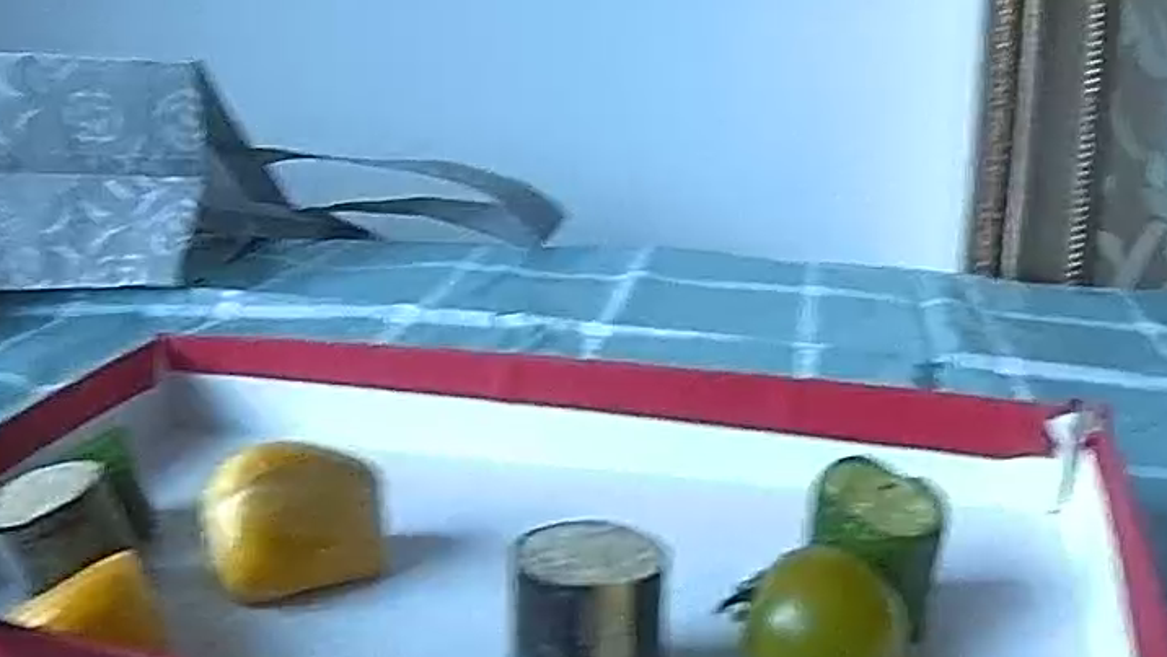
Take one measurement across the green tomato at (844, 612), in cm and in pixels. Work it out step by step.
True span ≈ 3.5 cm
Endpoints: (744, 623), (905, 607)
Apparent span = √((905 - 744)² + (623 - 607)²) = 162 px
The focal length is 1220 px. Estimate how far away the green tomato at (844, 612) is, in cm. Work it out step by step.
Depth = focal length · true span / apparent span = 1220 · 3.5 / 162 = 26.4 cm
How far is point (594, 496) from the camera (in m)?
0.361
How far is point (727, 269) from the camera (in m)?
0.633
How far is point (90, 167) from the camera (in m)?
0.552
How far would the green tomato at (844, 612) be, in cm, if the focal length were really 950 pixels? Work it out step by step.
Depth = focal length · true span / apparent span = 950 · 3.5 / 162 = 20.5 cm
